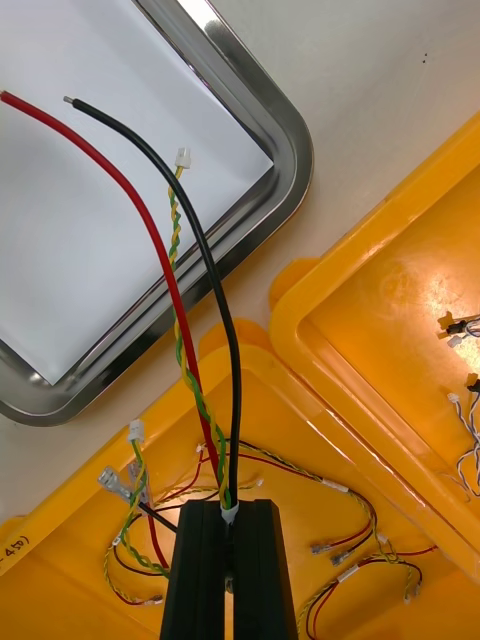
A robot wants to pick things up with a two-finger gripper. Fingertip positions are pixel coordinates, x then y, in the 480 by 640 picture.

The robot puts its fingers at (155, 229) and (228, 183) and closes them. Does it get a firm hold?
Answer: Yes

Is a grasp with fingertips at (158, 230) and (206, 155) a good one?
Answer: Yes

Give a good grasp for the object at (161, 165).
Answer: [[163, 215], [211, 181]]

